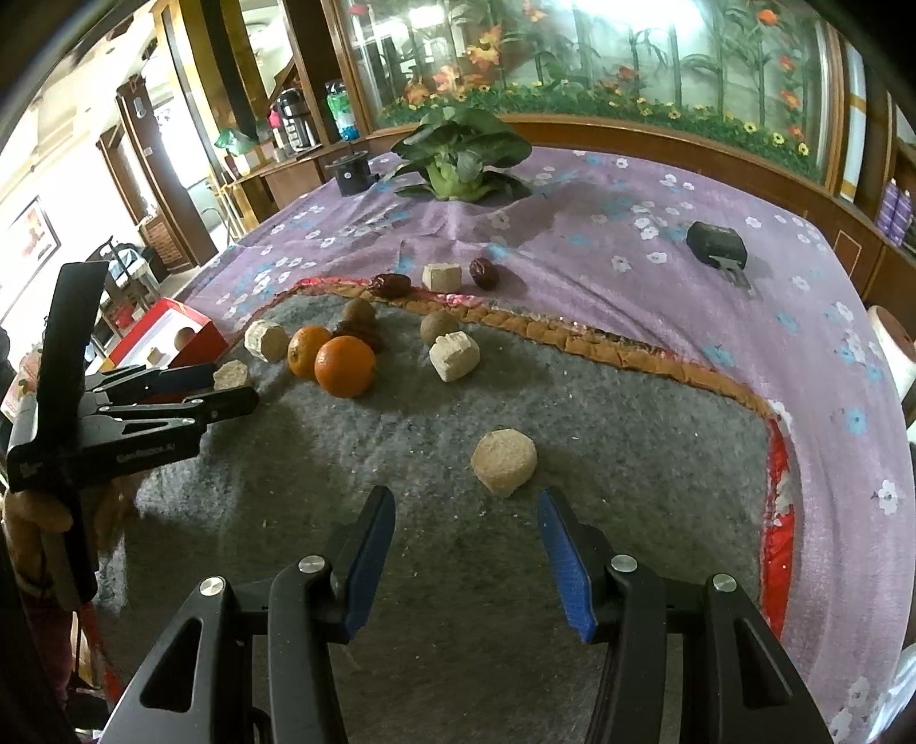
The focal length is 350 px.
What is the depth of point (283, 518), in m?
0.154
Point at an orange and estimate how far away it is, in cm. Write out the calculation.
Pixel: (344, 363)
Opposite edges: (341, 397), (346, 336)
Apparent span = sqrt((346 - 341)**2 + (397 - 336)**2) = 61 px
Physical span ~ 3.3 cm
Distance from the camera = focal length * physical span / apparent span = 350 * 3.3 / 61 = 18.9 cm
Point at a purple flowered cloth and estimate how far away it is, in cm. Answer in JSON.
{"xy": [596, 249], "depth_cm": 25.8}
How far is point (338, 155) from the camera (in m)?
1.162
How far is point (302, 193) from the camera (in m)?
1.313
